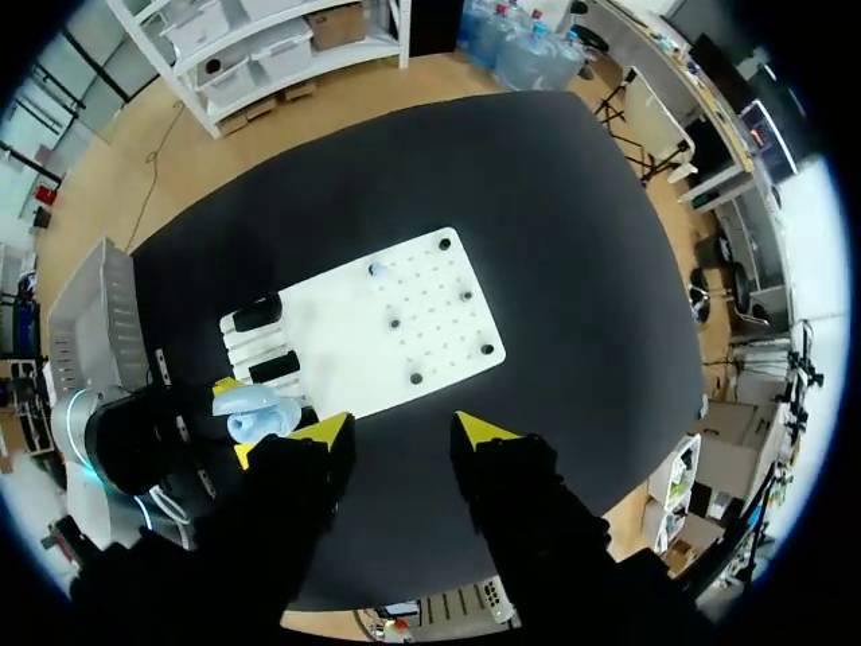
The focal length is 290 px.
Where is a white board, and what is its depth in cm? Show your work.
Location: (366, 329)
Edge pixels: (334, 269), (387, 408)
Size in pixels = √((387 - 334)² + (408 - 269)²) = 149 px
Physical size ≈ 15.7 cm
Depth = focal length × physical size / size in pixels = 290 × 15.7 / 149 = 30.6 cm
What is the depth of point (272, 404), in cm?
14.8
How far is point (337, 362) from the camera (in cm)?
28.7
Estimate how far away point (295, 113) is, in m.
1.13
